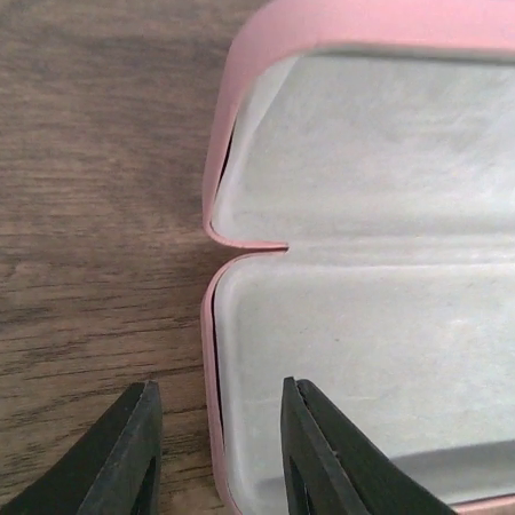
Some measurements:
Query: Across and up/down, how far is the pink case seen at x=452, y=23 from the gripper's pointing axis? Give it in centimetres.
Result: right by 3.6 cm; up by 7.4 cm
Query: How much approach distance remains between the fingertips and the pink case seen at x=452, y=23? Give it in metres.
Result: 0.007 m
